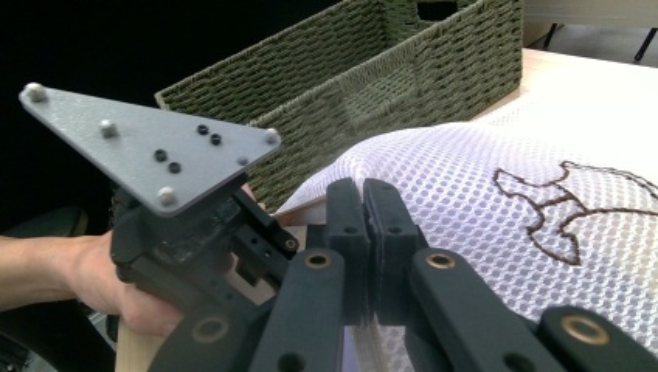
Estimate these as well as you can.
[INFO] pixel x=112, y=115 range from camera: 12.8 centimeters.
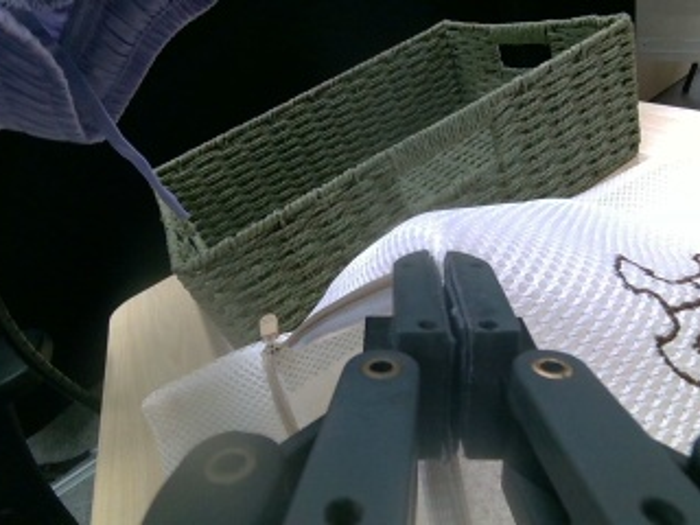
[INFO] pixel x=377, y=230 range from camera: 33.0 centimeters.
